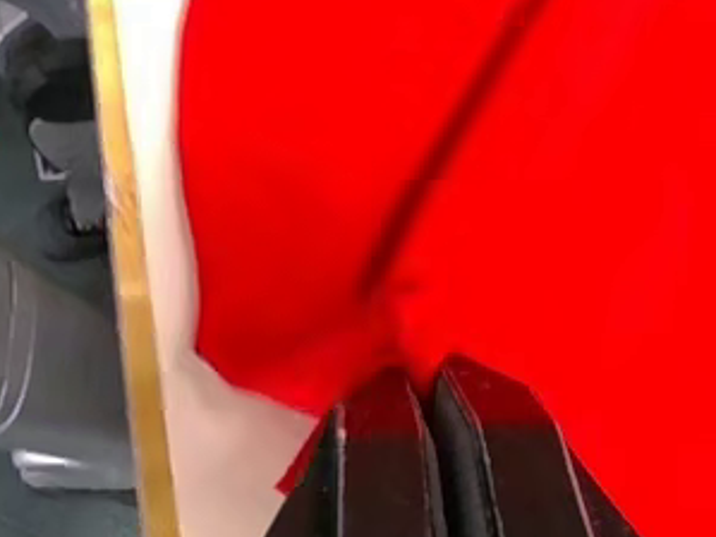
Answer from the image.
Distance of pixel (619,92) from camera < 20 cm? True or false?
true
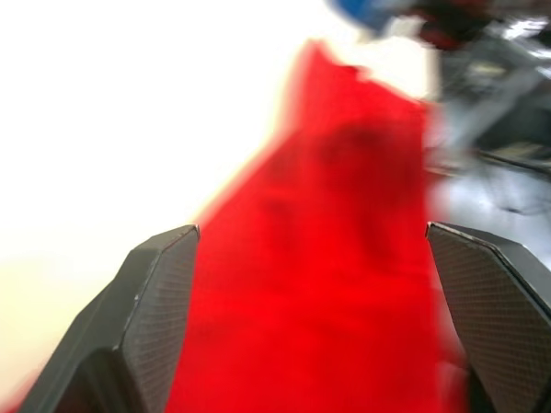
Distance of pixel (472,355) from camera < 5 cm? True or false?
false
